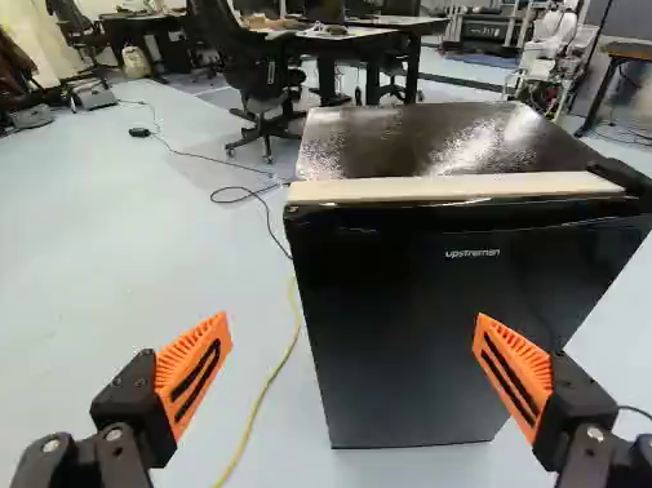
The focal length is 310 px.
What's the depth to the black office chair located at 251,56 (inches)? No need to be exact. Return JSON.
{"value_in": 72}
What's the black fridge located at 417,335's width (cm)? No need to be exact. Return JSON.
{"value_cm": 45}
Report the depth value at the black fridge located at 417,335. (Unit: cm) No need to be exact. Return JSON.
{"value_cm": 52}
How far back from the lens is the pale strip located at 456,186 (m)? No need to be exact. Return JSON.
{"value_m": 0.40}
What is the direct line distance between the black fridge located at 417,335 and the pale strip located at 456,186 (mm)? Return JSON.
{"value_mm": 254}
